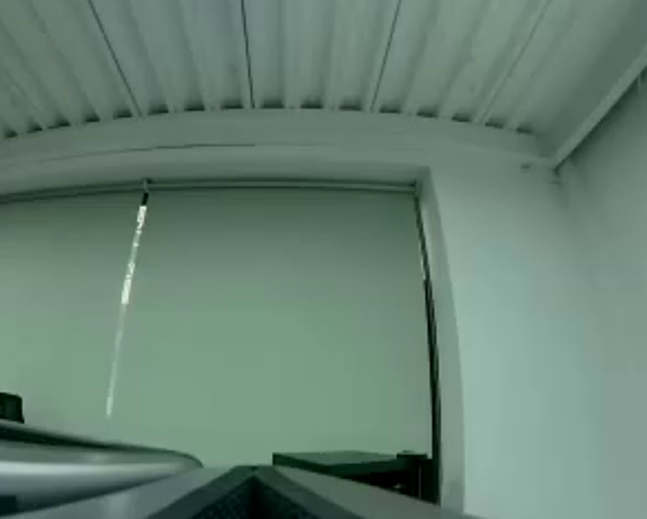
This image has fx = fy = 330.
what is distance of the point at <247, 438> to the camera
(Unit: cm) 148.6 cm.
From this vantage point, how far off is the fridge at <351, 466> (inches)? 34.8 in.
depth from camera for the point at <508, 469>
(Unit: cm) 136.8 cm.
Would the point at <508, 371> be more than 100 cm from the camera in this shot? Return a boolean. True
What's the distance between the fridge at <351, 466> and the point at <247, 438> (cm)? 81.0 cm.
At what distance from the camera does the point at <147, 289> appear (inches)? 69.5 in.
